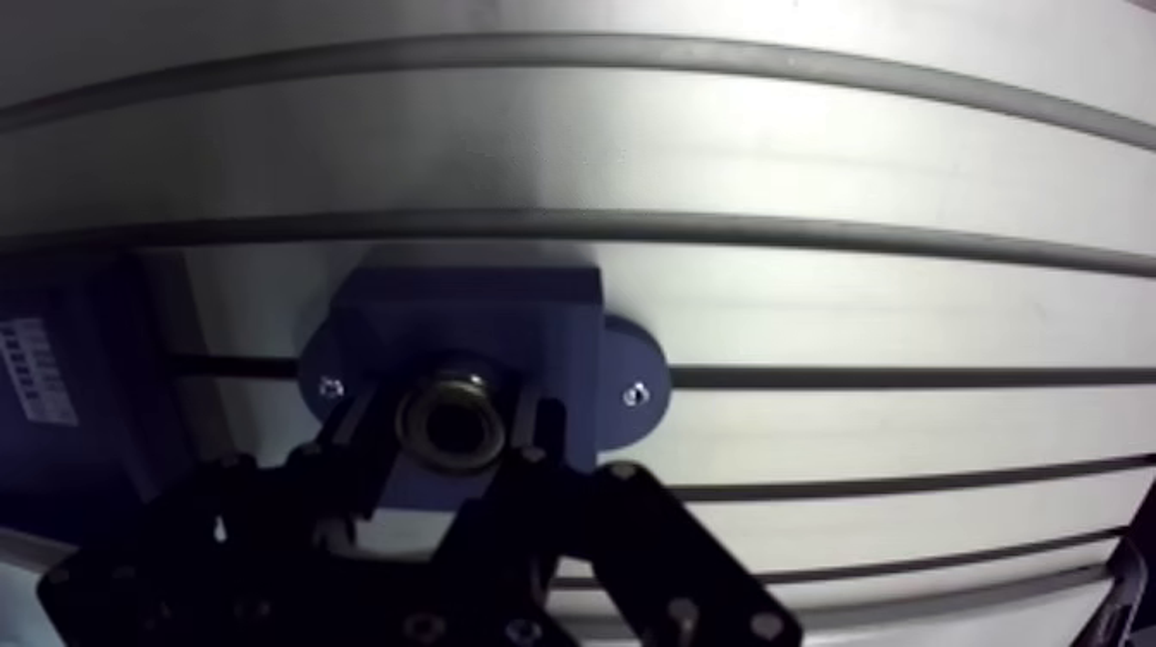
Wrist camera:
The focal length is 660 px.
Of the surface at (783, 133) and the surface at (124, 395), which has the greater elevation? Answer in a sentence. The surface at (124, 395) is higher.
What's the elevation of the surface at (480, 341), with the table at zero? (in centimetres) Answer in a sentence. It's 2.4 cm up.
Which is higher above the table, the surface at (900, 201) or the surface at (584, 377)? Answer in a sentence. It's the surface at (584, 377).
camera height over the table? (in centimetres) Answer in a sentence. The camera is at 17.9 cm.
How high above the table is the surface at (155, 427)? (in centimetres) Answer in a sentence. Its height is 1.7 cm.
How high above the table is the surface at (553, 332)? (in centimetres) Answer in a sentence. Its height is 2.3 cm.
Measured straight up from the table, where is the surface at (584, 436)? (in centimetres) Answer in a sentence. It's 2.4 cm up.
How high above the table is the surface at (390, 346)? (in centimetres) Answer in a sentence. Its height is 2.5 cm.
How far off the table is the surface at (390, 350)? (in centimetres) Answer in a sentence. Its height is 2.5 cm.
